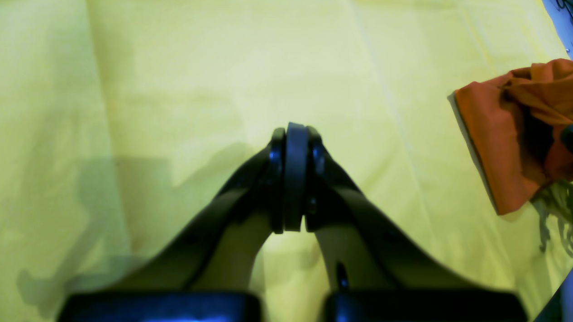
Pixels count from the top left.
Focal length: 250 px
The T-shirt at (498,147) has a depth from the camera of 0.272 m.
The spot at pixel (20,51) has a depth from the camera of 0.147 m.
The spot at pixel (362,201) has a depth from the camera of 0.076 m.
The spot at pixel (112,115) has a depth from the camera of 0.157 m.
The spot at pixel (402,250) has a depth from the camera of 0.060 m.
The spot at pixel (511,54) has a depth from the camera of 0.369 m.
